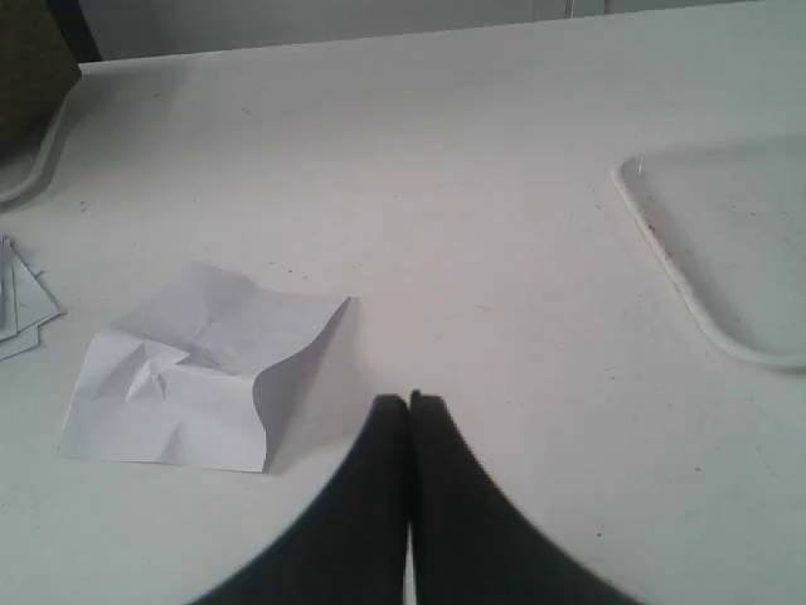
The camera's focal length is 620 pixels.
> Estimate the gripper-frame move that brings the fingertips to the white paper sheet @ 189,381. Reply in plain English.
Measured from the fingertips in gripper coordinates, the white paper sheet @ 189,381 lies 103 millimetres left, 80 millimetres down and 160 millimetres forward.
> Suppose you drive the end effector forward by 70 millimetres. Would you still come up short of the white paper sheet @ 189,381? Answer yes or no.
yes
